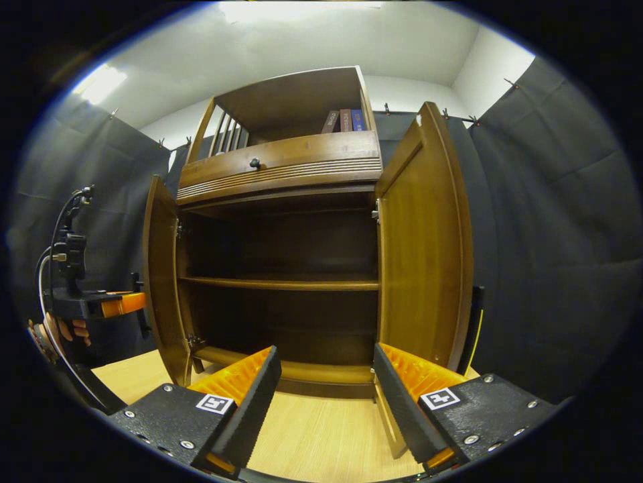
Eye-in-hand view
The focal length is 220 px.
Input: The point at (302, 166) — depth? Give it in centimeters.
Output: About 26.4 centimeters.
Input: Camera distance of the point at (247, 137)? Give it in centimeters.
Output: About 55.8 centimeters from the camera.
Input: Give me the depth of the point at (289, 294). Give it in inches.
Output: 20.4 inches or so.
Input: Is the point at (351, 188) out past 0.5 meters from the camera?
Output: nope
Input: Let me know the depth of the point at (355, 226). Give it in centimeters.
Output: The camera is 50.4 centimeters from the point at (355, 226).
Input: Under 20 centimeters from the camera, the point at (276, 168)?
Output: nope
